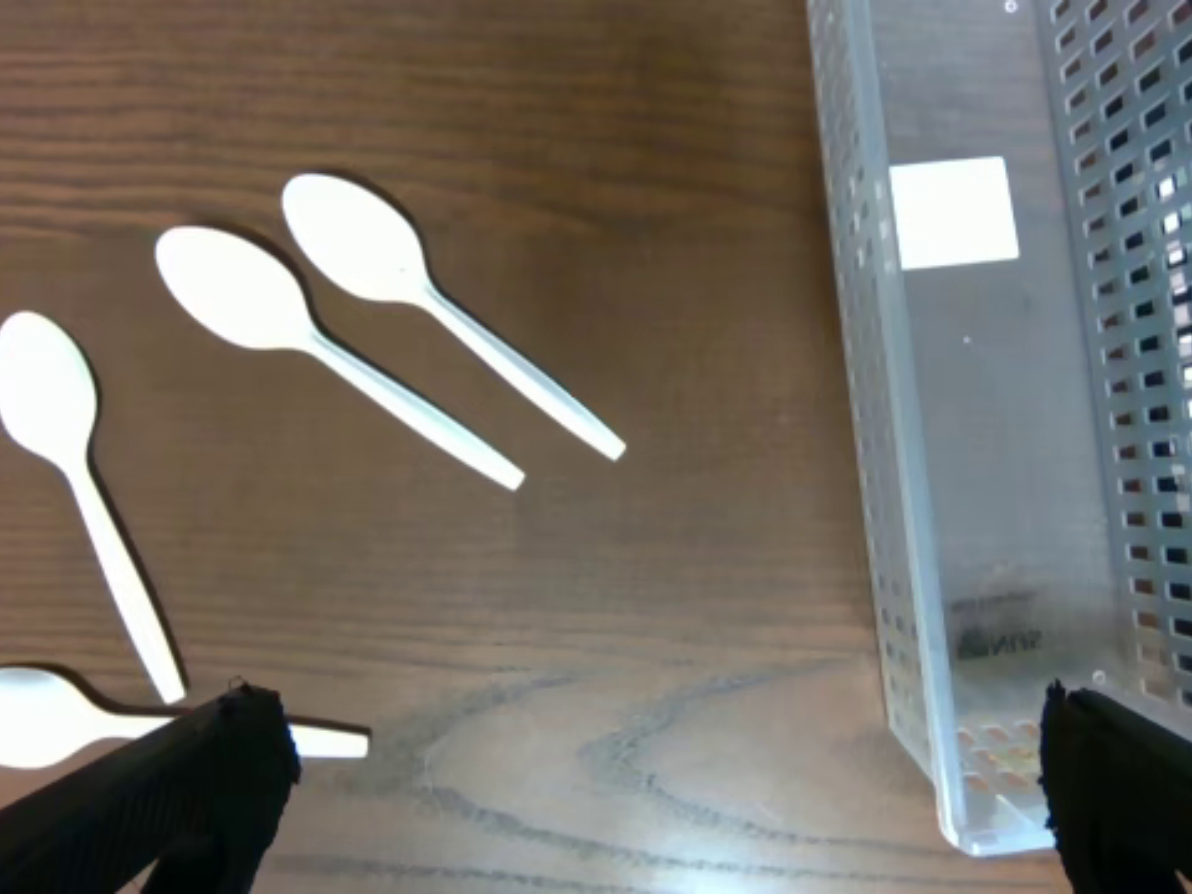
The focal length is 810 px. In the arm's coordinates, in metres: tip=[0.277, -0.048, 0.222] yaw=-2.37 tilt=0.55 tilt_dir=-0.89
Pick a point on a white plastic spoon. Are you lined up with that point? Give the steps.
White plastic spoon: at (45, 398)
Where the gripper would land: (619, 583)
Offset right in the image ≈ -0.232 m
Offset up in the image ≈ 0.070 m
Image right, in the arm's axes = (cos(yaw), sin(yaw)) = (cos(-2.37), sin(-2.37)) = (-0.717, -0.697)
Image up, in the arm's axes = (-sin(yaw), cos(yaw)) = (0.697, -0.717)
Move = offset right · image right + offset up · image up = -0.232 · (-0.717, -0.697) + 0.070 · (0.697, -0.717) = (0.215, 0.112) m
Goal = tip + move = (0.277, -0.048) + (0.215, 0.112) = (0.492, 0.064) m
Distance to move = √(0.215² + 0.112²) = 0.242 m
Lined up (within 0.02 m)? 0.242 ≥ 0.02, so no
